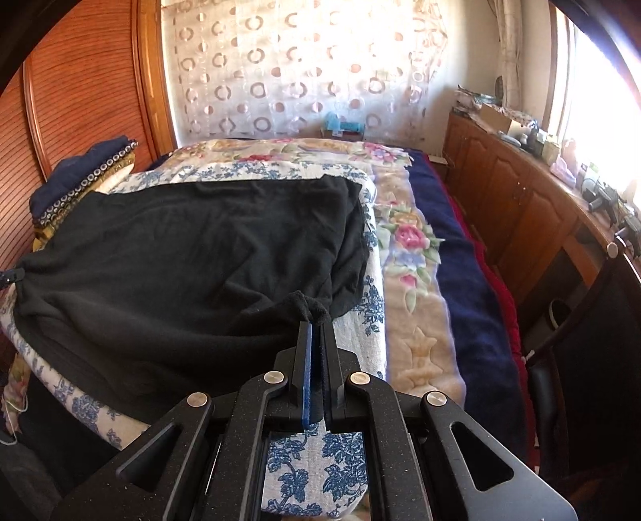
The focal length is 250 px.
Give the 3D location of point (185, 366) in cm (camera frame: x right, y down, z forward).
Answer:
(-8.9, 6.9, 14.5)

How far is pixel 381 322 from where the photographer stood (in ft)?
0.644

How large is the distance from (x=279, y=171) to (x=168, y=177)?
0.237m

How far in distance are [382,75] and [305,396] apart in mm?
2102

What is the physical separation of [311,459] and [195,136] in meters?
2.531

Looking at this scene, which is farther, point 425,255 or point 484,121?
point 484,121

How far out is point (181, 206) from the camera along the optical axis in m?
0.313

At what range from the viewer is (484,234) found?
1.233 meters

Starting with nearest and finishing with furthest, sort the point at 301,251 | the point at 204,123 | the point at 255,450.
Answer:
the point at 255,450 → the point at 301,251 → the point at 204,123

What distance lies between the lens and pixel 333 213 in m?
0.262

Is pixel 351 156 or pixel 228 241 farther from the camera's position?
pixel 351 156

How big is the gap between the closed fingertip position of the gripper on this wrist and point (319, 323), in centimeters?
1.2

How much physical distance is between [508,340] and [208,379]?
1.976ft

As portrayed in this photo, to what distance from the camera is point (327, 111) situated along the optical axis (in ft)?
5.677

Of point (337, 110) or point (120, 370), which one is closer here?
point (120, 370)

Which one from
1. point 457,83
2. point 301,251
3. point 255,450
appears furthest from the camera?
point 457,83

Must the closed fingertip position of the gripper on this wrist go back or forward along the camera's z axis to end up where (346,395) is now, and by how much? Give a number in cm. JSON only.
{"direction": "back", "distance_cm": 5.7}

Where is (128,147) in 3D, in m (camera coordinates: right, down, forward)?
(-0.437, -0.280, 0.409)

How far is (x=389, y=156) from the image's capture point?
3.801ft

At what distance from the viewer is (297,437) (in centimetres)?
13.2

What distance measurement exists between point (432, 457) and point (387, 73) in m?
2.118

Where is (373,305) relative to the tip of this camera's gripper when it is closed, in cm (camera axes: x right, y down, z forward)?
(5.0, -0.3, 7.7)

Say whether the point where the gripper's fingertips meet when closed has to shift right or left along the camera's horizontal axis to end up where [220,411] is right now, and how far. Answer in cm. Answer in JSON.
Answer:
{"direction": "left", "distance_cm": 3.1}

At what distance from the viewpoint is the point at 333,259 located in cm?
22.8

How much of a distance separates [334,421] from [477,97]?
6.685 ft

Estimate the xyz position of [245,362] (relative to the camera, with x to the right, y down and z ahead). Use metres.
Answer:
(-0.040, 0.057, 0.135)

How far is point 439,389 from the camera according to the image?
0.376 m
